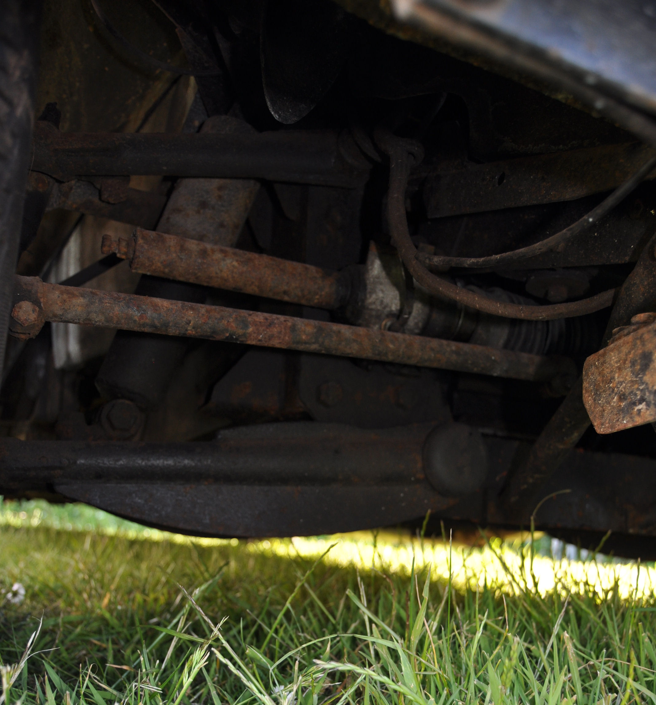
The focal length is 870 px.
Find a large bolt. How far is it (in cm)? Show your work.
Position in the image: (121, 419)
Edges: (102, 410), (141, 428)
Size in pixels = sqrt((141 - 102)^2 + (428 - 410)^2) = 43 px
Real size ≈ 3.2 cm
Distance from the camera = focal length * real size / size in pixels = 870 * 3.2 / 43 = 64.7 cm
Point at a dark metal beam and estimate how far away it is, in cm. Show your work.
Position in the image: (200, 156)
Edges: (34, 150), (366, 161)
Size in pixels = sqrt((366 - 34)^2 + (161 - 150)^2) = 332 px
Real size ≈ 23.4 cm
Distance from the camera = focal length * real size / size in pixels = 870 * 23.4 / 332 = 61.3 cm
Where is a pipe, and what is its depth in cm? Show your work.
Position in the image: (264, 331)
Edges: (15, 297), (568, 369)
Size in pixels = sqrt((568 - 15)^2 + (369 - 297)^2) = 558 px
Real size ≈ 36.8 cm
Distance from the camera = focal length * real size / size in pixels = 870 * 36.8 / 558 = 57.4 cm
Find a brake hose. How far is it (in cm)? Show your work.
Position in the image: (436, 284)
Edges: (377, 142), (550, 320)
Size in pixels = sqrt((550 - 377)^2 + (320 - 142)^2) = 248 px
Real size ≈ 16.6 cm
Distance from the camera = focal length * real size / size in pixels = 870 * 16.6 / 248 = 58.2 cm
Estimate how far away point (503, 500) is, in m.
0.733
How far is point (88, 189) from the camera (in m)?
0.609
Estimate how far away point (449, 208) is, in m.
0.627
